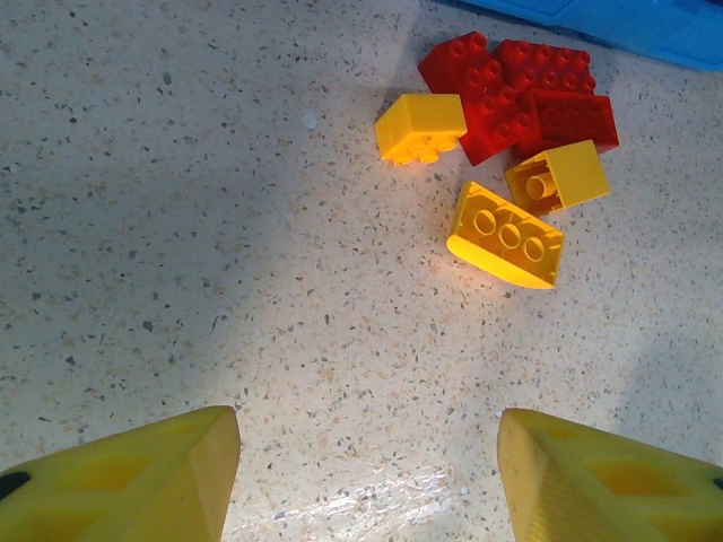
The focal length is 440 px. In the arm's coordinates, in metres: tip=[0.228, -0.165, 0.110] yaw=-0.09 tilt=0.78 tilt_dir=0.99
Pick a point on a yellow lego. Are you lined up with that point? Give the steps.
Yellow lego: at (423, 127)
Going straight down, the gripper lands at: (268, 395)
Offset right in the picture ≈ 0.057 m
Offset up in the picture ≈ 0.117 m
Picture right, in the arm's axes = (cos(yaw), sin(yaw)) = (cos(-0.09), sin(-0.09)) = (0.996, -0.090)
Picture up, in the arm's axes = (-sin(yaw), cos(yaw)) = (0.090, 0.996)
Move = offset right · picture right + offset up · picture up = 0.057 · (0.996, -0.090) + 0.117 · (0.090, 0.996) = (0.067, 0.111) m
Goal = tip + move = (0.228, -0.165) + (0.067, 0.111) = (0.295, -0.054) m
Distance to move = √(0.067² + 0.111²) = 0.130 m
Lined up (within 0.02 m)? 0.130 ≥ 0.02, so no
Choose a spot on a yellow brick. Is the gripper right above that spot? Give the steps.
Yellow brick: at (563, 177)
Going straight down, the gripper lands at: (268, 395)
Offset right in the picture ≈ 0.139 m
Offset up in the picture ≈ 0.107 m
Picture right, in the arm's axes = (cos(yaw), sin(yaw)) = (cos(-0.09), sin(-0.09)) = (0.996, -0.090)
Picture up, in the arm's axes = (-sin(yaw), cos(yaw)) = (0.090, 0.996)
Move = offset right · picture right + offset up · picture up = 0.139 · (0.996, -0.090) + 0.107 · (0.090, 0.996) = (0.148, 0.094) m
Goal = tip + move = (0.228, -0.165) + (0.148, 0.094) = (0.376, -0.071) m
Distance to move = √(0.148² + 0.094²) = 0.175 m
Lined up (within 0.02 m)? 0.175 ≥ 0.02, so no
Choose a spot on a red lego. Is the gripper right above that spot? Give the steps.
Red lego: at (531, 64)
Going straight down, the gripper lands at: (268, 395)
Offset right in the picture ≈ 0.136 m
Offset up in the picture ≈ 0.178 m
Picture right, in the arm's axes = (cos(yaw), sin(yaw)) = (cos(-0.09), sin(-0.09)) = (0.996, -0.090)
Picture up, in the arm's axes = (-sin(yaw), cos(yaw)) = (0.090, 0.996)
Move = offset right · picture right + offset up · picture up = 0.136 · (0.996, -0.090) + 0.178 · (0.090, 0.996) = (0.151, 0.165) m
Goal = tip + move = (0.228, -0.165) + (0.151, 0.165) = (0.379, 0.000) m
Distance to move = √(0.151² + 0.165²) = 0.224 m
Lined up (within 0.02 m)? 0.224 ≥ 0.02, so no
